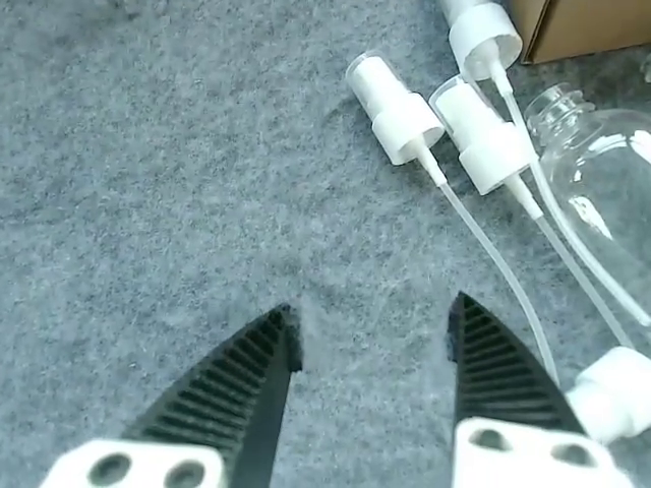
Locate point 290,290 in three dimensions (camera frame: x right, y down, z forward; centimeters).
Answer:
(-1.4, 1.9, 18.2)

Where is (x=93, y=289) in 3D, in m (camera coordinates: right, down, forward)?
(-0.099, 0.020, 0.199)

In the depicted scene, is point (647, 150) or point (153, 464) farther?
point (647, 150)

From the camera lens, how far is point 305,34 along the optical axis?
20.2 centimetres

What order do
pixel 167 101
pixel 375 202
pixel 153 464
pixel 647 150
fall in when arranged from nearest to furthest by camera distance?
1. pixel 153 464
2. pixel 647 150
3. pixel 375 202
4. pixel 167 101

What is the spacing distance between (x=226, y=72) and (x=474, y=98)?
0.109m

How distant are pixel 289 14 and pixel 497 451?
19.3cm

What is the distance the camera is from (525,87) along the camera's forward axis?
0.179 metres

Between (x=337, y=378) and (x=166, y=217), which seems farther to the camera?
(x=166, y=217)

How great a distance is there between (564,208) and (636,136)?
36 mm

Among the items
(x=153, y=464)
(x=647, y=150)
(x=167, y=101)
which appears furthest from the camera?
(x=167, y=101)

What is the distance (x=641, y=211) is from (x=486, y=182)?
56mm

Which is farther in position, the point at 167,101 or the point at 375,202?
the point at 167,101

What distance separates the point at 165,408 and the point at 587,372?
0.428 feet

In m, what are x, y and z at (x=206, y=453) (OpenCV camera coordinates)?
(-0.019, 0.034, 0.075)

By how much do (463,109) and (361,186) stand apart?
47 mm

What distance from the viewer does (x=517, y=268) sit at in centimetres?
16.8

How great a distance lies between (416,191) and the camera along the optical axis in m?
0.180

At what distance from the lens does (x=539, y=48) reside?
0.169m

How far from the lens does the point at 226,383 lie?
0.097 metres

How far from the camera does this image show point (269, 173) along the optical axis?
0.193 m

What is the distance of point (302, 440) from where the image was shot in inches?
6.72

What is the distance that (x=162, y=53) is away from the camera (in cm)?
21.5
